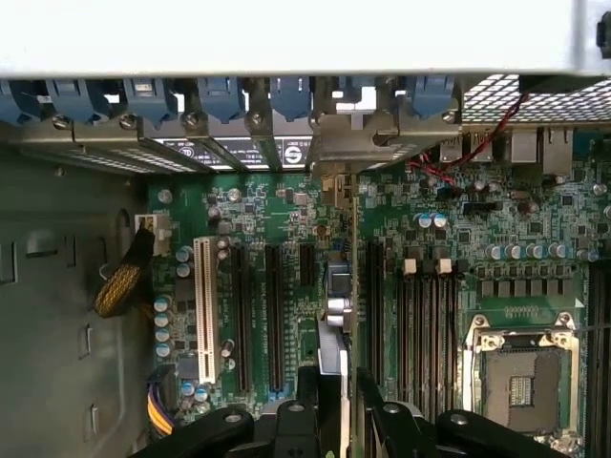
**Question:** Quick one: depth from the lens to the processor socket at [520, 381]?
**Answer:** about 239 millimeters

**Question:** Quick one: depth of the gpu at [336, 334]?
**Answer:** about 138 millimeters

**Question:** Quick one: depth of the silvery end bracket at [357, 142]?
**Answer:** about 122 millimeters

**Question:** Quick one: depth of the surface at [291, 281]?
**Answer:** about 232 millimeters

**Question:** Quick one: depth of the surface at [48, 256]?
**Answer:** about 146 millimeters

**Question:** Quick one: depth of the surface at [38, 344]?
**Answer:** about 140 millimeters

